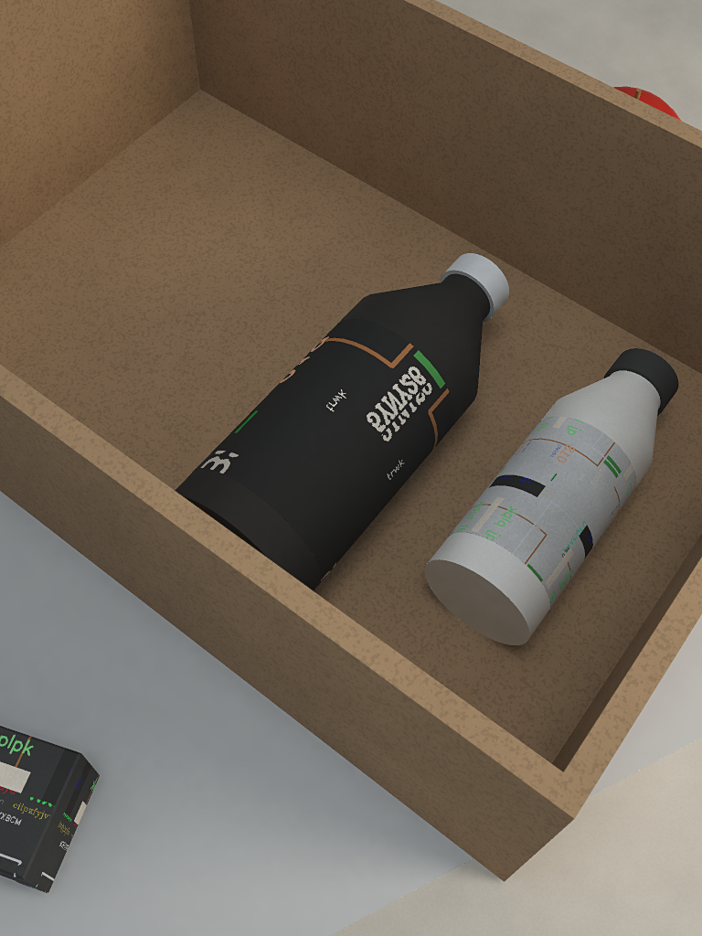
(1) Estimate the true distance between the spot at pixel (257, 39) and the bottle at (552, 501). Use centimetres. Round it.
Solution: 29 cm
(2) how far is the spot at pixel (54, 559) from the spot at pixel (453, 787) in real life
Use centimetres. Round it.
Solution: 20 cm
(3) Determine whether the spot at pixel (276, 924) is positioned at a distance of less than 85 cm from the camera. Answer yes or no.
Solution: Yes
(4) How far back from the lens is the bottle at (552, 501)? Use centimetres. Round it.
Solution: 39 cm
(5) Let me check the distance from the spot at pixel (512, 275) to the spot at pixel (276, 924). Use centimetres. Round it.
Solution: 32 cm
(6) Give me the direct distance from the spot at pixel (249, 389) to the spot at pixel (291, 195). Use centimetres. Round it.
Solution: 13 cm
